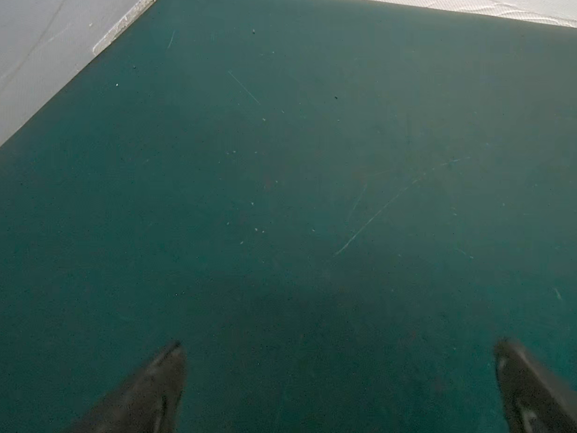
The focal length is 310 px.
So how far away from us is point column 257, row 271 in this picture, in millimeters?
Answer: 186 mm
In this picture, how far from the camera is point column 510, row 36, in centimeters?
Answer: 28.9 cm
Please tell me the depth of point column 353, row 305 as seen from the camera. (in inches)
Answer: 6.7 in
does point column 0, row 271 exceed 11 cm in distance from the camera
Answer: yes
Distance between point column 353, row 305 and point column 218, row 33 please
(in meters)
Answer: 0.286 m
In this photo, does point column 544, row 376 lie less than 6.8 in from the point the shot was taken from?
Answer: yes
